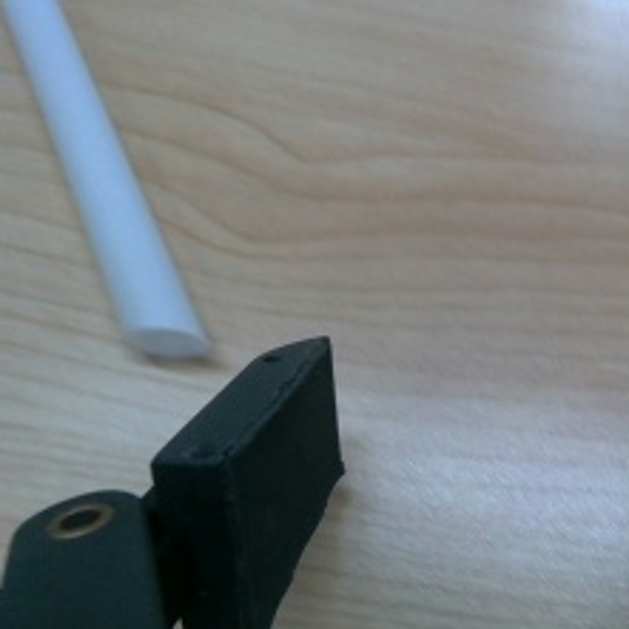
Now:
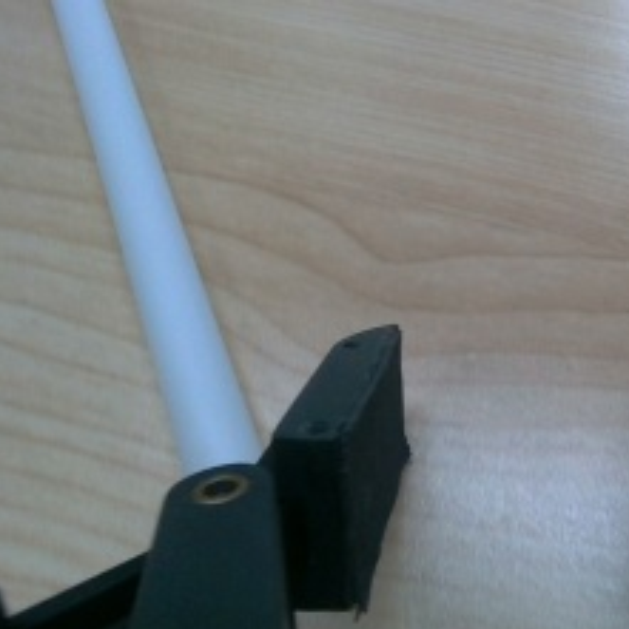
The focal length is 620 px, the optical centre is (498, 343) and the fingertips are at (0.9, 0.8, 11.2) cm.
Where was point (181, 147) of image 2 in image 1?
[109, 64]
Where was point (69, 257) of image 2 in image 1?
[2, 158]
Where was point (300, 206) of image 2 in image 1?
[225, 115]
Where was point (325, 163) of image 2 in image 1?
[250, 80]
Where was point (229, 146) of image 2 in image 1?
[156, 64]
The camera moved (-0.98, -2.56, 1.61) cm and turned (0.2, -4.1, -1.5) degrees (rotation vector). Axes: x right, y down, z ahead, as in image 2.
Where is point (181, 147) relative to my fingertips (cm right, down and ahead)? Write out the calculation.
Match in image 1: (109, 64)
Lens distortion: small
Corrected for the turn = (109, 64) rotated by (-0.2, 4.1, 1.5) degrees = (176, 69)
Shift in y = 69 - 147 = -78 px
Pixels from centre = 69 - 343 = -274 px
Depth = (focal length * move down - pixels from centre * move ahead) / shift = (620 * (-2.56) - (-274) * 1.61) / (-78) = (-1587.2 - (-441.14)) / (-78) = -1146.06 / (-78) = 14.7 cm
Right of the camera = (x - centre x) * depth / focal length = (181 - 498) * 14.7 / 620 = -7.5 cm
Down from the camera = (y - centre y) * depth / focal length = (147 - 343) * 14.7 / 620 = -4.6 cm
Offset = (right, down, depth) - fingertips = (-7.5, -4.6, 14.7) - (0.9, 0.8, 11.2) = (-8.4, -5.4, 3.5) cm
Would closing now pinch that exact spot? no
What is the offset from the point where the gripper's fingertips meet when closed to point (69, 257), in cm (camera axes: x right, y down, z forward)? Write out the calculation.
Match in image 1: (2, 158)
Lens distortion: small
Corrected for the turn = (2, 158) rotated by (-0.2, 4.1, 1.5) degrees = (76, 158)
Shift in y = 158 - 257 = -99 px
Pixels from centre = 158 - 343 = -185 px
Depth = (focal length * move down - pixels from centre * move ahead) / shift = (620 * (-2.56) - (-185) * 1.61) / (-99) = (-1587.2 - (-297.85)) / (-99) = -1289.35 / (-99) = 13.0 cm
Right of the camera = (x - centre x) * depth / focal length = (69 - 498) * 13.0 / 620 = -9.0 cm
Down from the camera = (y - centre y) * depth / focal length = (257 - 343) * 13.0 / 620 = -1.8 cm
Offset = (right, down, depth) - fingertips = (-9.0, -1.8, 13.0) - (0.9, 0.8, 11.2) = (-9.9, -2.6, 1.8) cm
Would closing now pinch that exact spot? no
